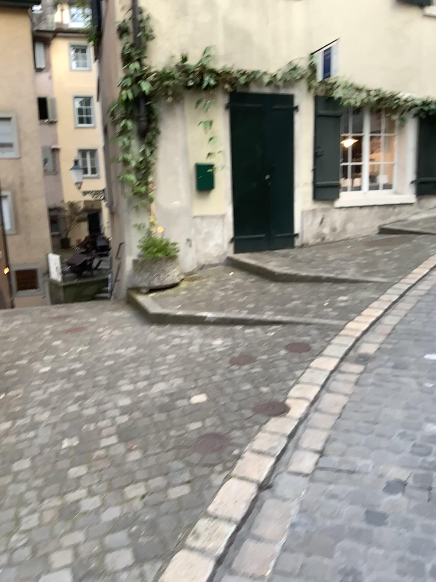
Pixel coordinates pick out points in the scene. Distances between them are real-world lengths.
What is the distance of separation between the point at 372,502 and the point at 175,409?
1270 mm

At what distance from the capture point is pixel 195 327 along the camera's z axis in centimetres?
466

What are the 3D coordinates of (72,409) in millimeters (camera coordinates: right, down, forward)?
(-915, 750, 3049)

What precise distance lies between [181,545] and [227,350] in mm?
2090

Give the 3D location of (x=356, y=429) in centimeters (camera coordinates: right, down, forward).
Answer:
(73, 74, 257)

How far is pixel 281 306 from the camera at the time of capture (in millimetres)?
4812

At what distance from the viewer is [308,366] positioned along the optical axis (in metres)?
3.36

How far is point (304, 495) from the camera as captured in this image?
2104mm

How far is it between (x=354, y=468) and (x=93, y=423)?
58.2 inches

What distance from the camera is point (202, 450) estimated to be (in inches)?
95.5

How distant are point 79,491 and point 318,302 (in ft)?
10.2

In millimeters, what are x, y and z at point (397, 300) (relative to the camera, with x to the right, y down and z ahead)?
(1684, 102, 4598)

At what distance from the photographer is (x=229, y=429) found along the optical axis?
259cm

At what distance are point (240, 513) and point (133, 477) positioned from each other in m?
0.56

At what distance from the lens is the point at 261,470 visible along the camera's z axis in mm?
2244

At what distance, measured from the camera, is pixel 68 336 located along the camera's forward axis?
15.9 ft

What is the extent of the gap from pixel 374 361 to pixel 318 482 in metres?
1.42

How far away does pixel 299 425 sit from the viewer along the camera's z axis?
2.66 meters
